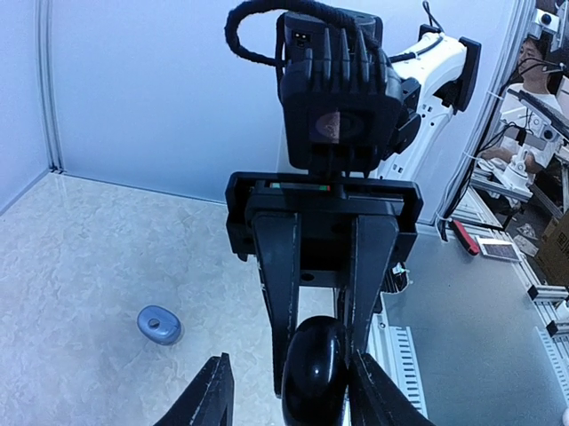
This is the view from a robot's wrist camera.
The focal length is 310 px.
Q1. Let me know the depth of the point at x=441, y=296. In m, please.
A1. 0.540 m

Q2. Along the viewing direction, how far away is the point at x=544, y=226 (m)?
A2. 2.689 m

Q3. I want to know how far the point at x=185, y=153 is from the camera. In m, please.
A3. 0.678 m

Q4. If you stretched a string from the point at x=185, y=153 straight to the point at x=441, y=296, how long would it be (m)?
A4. 0.620 m

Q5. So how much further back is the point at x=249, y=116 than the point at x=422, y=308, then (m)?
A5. 0.114 m

